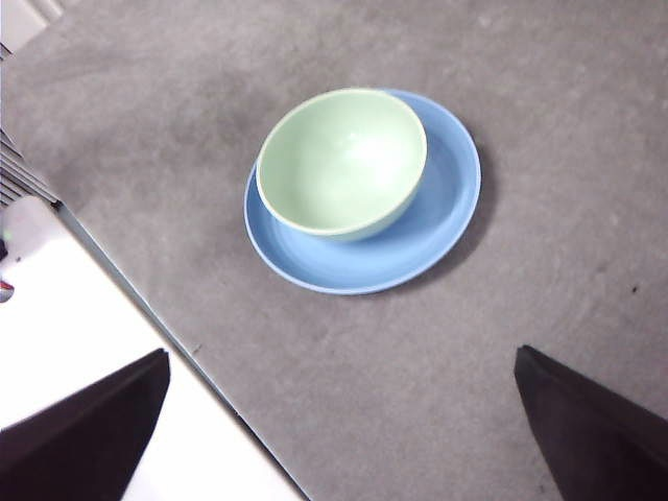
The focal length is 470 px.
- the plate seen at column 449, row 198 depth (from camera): 38.1 centimetres
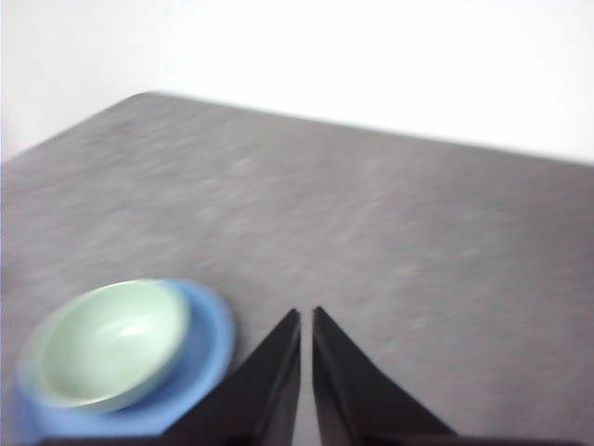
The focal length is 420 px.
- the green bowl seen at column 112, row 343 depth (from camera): 44.1 centimetres
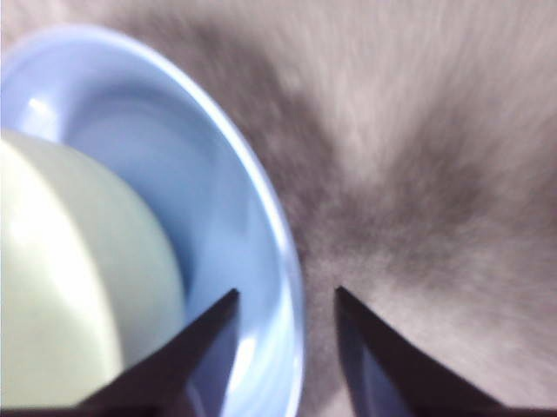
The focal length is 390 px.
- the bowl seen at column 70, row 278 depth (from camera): 10.9 centimetres
